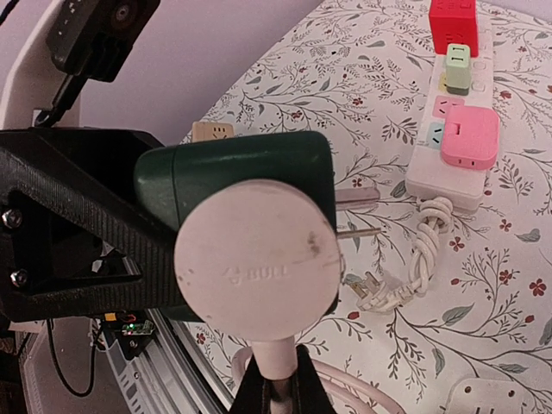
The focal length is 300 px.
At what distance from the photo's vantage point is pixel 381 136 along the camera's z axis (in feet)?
1.09

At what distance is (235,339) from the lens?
0.30m

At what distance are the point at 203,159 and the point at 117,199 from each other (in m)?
0.03

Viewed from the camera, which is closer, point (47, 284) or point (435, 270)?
point (47, 284)

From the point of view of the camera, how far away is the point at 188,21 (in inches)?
18.20

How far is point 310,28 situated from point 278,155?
1.840 ft

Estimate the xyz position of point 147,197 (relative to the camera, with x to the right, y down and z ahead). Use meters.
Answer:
(-0.036, -0.002, 0.076)

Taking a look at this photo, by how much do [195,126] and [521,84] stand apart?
0.44 m

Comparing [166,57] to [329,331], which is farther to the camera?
[166,57]

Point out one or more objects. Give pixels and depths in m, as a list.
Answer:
- pink adapter (470, 136): 0.228 m

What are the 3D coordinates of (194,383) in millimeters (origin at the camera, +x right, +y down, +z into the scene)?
(-98, 210, 296)

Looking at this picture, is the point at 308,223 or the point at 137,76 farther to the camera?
the point at 137,76

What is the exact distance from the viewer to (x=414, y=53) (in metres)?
0.36

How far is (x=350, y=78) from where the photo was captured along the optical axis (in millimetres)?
399

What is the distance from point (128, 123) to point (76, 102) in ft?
1.40

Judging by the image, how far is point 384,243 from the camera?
27.6 centimetres

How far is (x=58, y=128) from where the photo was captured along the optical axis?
99 millimetres

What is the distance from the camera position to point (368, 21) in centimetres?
44.6
